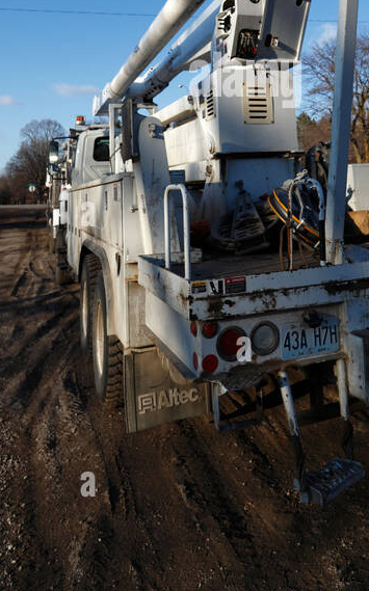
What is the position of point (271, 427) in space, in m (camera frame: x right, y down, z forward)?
(0.70, 0.95, 4.78)

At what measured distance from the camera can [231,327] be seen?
9.20ft

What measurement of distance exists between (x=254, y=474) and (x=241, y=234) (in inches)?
62.3

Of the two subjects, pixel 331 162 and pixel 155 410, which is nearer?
pixel 331 162

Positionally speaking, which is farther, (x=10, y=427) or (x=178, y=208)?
(x=10, y=427)

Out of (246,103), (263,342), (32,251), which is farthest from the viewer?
(32,251)

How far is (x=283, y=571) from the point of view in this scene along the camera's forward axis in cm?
331

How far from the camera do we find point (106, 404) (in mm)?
4889

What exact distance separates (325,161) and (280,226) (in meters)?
0.64

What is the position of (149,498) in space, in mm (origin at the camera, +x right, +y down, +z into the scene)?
(-186, 1169, 4050)

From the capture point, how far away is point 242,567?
133 inches

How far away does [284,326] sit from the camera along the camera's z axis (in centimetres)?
293

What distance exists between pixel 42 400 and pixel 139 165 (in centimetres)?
278

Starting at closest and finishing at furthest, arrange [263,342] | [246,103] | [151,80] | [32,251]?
[263,342], [246,103], [151,80], [32,251]

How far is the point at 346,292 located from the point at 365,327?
222 mm

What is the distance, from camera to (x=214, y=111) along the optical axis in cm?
445

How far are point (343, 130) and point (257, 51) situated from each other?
186 cm

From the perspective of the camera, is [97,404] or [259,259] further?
[97,404]

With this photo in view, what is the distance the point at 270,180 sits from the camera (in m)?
4.68

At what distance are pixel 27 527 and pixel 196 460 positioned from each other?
114cm

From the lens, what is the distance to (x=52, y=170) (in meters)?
11.8

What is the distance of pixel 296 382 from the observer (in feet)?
14.6

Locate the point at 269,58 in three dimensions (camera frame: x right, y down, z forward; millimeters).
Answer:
(716, -1988, 4449)
